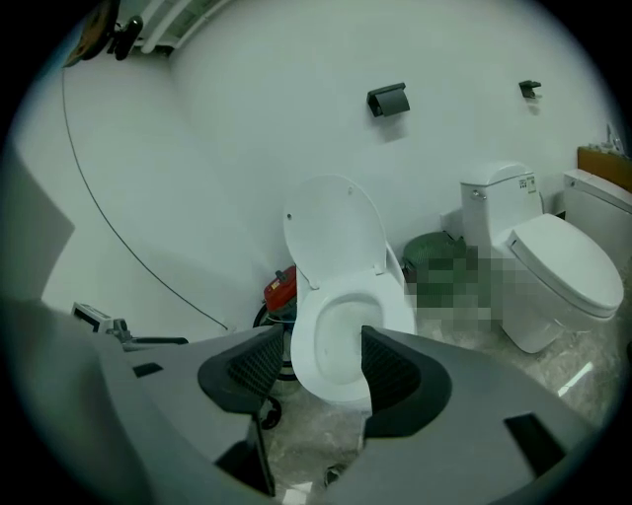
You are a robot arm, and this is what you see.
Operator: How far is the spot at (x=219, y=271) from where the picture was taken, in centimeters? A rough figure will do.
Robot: 78cm
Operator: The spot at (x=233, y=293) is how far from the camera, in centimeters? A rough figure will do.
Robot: 82cm
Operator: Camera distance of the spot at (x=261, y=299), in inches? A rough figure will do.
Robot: 40in
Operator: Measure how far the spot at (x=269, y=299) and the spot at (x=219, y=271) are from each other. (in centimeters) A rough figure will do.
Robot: 34cm
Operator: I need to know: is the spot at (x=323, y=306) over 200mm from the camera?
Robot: Yes
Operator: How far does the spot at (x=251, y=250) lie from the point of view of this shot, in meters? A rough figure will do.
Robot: 1.07m
